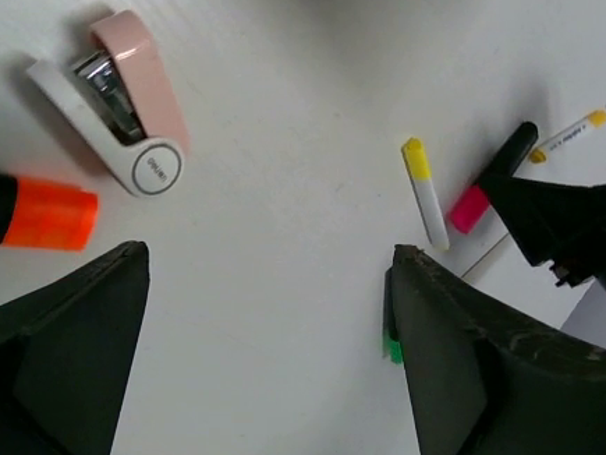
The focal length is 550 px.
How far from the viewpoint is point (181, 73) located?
224 mm

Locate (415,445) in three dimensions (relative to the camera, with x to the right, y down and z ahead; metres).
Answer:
(0.131, 0.253, 0.654)

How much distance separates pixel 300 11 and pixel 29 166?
0.14m

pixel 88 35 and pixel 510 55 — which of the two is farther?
pixel 510 55

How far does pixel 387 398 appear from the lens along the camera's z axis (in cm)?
53.2

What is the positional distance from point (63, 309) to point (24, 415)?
19 millimetres

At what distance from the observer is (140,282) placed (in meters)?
0.14

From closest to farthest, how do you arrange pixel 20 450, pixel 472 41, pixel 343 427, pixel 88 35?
pixel 20 450 < pixel 88 35 < pixel 472 41 < pixel 343 427

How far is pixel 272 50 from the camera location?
249 mm

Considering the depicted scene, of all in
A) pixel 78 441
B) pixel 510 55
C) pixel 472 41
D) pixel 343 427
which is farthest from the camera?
pixel 343 427

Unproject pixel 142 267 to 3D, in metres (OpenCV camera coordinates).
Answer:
(-0.042, 0.010, 0.143)

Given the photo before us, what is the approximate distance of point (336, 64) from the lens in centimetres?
28.0

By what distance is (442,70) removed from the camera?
343 millimetres

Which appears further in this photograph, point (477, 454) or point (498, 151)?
point (498, 151)

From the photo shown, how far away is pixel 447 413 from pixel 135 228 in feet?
0.60

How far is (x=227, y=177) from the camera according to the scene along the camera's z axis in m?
0.27

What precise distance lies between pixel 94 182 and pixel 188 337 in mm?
117

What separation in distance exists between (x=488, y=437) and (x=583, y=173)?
592 millimetres

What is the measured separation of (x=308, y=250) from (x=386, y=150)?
0.08 meters

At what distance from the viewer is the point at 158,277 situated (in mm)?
271

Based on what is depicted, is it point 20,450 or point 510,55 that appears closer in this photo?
point 20,450

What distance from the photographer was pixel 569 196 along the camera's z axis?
384mm

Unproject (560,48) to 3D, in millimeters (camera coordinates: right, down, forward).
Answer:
(207, -144, 433)
